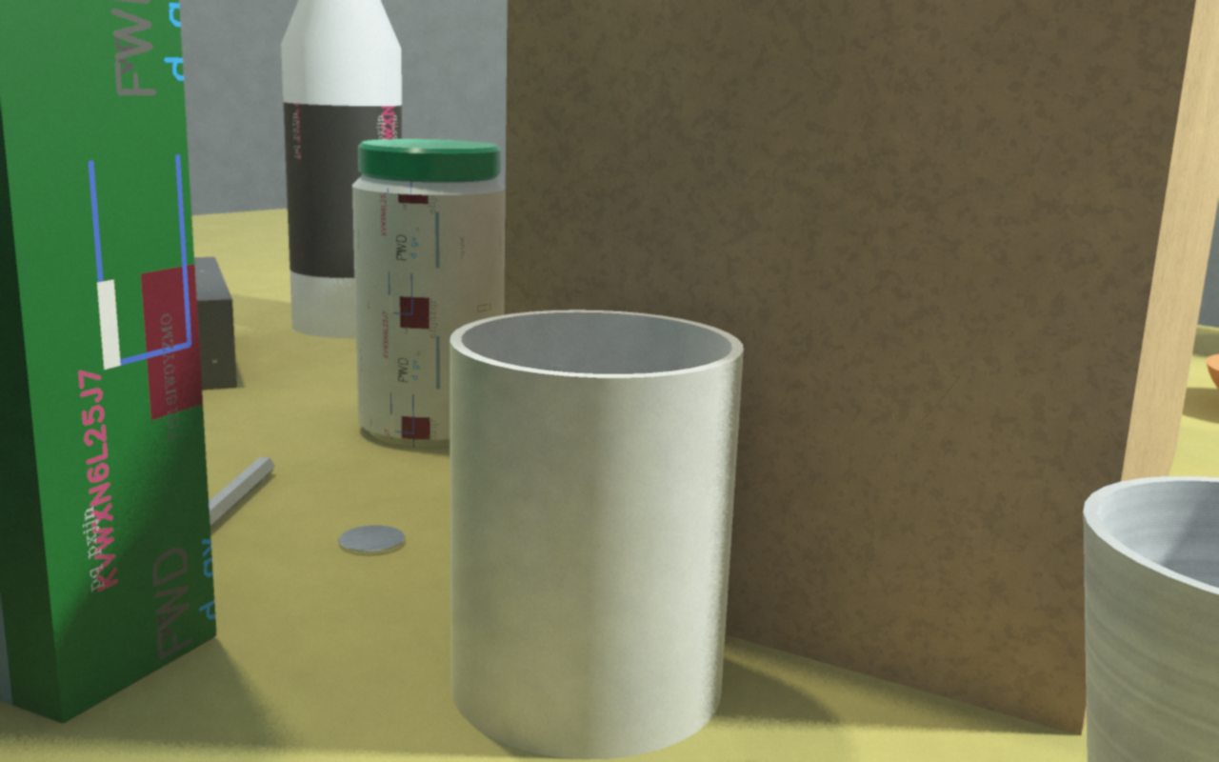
Input: Please report the distance between the lens and the spot at (365, 147). (Unit: cm) Number only.
Output: 53.3
Input: Need the farther of the coin at (371, 540) and the jar at (421, 276) from the camera.
Output: jar
Input: depth of the spot at (848, 318)
(Unit: cm) Number only.
Output: 34.0
Input: how far away is the mug at (590, 528) from the camera in this shot
(Unit: cm) Number only.
Output: 29.5
Input: The spot at (569, 541) closer than 20 cm to the lens?
Output: nope
Input: How far away from the viewer does the spot at (901, 370) sit? (Unit: cm) Number only.
Output: 33.5
